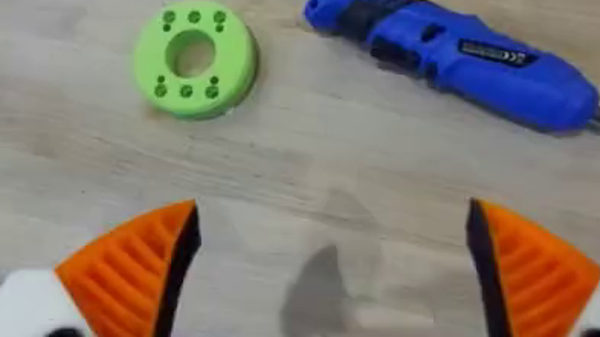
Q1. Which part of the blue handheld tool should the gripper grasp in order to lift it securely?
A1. Its thick blue body

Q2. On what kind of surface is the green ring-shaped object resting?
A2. On a wood-grained surface

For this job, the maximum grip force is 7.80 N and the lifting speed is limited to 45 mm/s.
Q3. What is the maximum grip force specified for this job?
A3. 7.80 N

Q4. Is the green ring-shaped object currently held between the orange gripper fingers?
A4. No, it is not.

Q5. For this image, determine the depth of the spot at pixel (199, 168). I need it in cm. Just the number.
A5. 41.3

